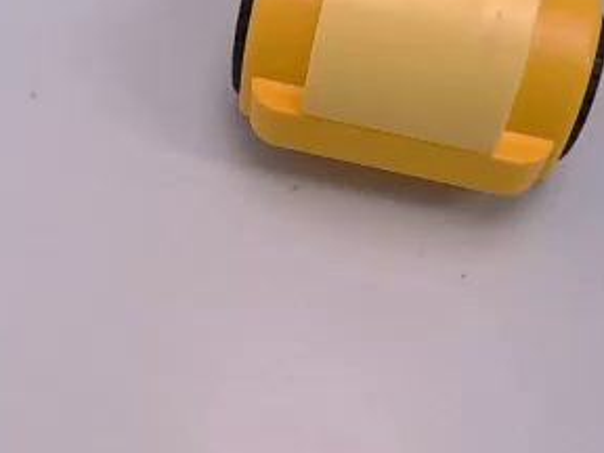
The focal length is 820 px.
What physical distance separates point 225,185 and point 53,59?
4.6cm

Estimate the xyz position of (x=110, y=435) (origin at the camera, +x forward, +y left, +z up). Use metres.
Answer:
(0.127, 0.031, -0.033)

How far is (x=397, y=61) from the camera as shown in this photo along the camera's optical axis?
12.8cm

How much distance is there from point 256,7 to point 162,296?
0.05 meters

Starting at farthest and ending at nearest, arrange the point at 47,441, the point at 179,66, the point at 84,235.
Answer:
the point at 179,66, the point at 84,235, the point at 47,441

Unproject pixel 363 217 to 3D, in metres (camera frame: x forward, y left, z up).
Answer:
(0.153, -0.011, 0.001)

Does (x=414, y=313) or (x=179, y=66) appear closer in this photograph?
(x=414, y=313)

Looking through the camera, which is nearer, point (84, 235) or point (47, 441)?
point (47, 441)

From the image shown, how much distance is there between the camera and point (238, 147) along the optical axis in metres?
0.16

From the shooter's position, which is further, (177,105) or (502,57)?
(177,105)

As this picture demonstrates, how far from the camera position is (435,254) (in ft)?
0.49

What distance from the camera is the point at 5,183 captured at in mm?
150

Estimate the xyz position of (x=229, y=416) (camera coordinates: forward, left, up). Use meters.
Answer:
(0.130, 0.012, -0.031)

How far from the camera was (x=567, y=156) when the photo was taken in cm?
16.5

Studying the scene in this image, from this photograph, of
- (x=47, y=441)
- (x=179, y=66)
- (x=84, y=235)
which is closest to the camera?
(x=47, y=441)

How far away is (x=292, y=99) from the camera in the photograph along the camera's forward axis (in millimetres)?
136

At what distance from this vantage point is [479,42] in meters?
0.13

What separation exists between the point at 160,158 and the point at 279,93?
0.102ft

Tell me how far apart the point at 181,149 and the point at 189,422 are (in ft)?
0.18

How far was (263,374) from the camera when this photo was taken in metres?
0.14

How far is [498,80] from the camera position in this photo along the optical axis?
0.417 ft

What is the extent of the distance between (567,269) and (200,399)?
7.0 centimetres

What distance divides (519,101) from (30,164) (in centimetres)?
8.7
